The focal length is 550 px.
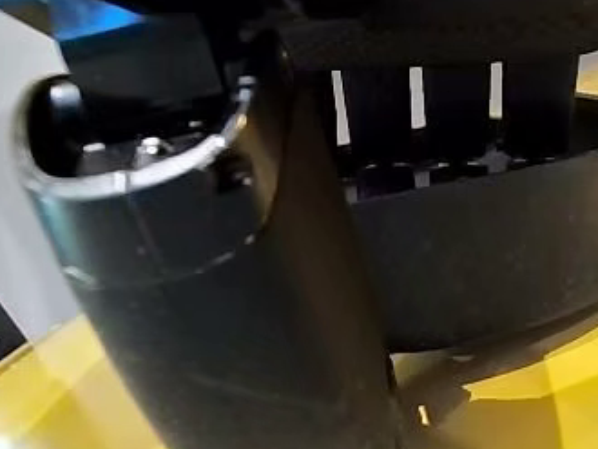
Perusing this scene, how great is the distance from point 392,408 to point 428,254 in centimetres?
2.5

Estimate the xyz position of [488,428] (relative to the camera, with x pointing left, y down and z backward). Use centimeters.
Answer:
(-3.7, 4.0, -10.4)

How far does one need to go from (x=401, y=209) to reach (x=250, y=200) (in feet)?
0.124

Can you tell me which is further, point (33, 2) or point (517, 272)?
point (517, 272)

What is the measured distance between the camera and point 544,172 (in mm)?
82

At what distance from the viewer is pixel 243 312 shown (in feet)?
0.178

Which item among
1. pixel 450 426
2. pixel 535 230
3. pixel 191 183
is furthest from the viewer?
pixel 450 426

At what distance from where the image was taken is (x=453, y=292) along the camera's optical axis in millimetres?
86

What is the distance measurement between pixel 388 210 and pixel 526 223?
23 mm

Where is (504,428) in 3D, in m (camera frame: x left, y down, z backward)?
(-0.040, 0.039, -0.102)

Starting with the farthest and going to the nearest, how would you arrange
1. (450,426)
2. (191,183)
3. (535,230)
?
(450,426) > (535,230) > (191,183)

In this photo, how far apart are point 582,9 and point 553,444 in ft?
0.241

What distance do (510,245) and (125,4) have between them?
0.205 feet

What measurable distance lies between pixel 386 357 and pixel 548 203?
0.037 metres

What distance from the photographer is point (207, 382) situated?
5.8 centimetres

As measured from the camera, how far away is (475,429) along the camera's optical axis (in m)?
0.105

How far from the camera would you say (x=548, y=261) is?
3.37 inches

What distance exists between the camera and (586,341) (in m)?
0.109

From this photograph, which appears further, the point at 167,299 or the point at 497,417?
the point at 497,417

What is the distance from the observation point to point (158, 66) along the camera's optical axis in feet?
0.180

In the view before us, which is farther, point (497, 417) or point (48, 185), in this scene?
point (497, 417)

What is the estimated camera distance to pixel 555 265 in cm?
8.6

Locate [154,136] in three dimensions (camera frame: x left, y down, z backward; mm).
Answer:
(14, -9, -56)
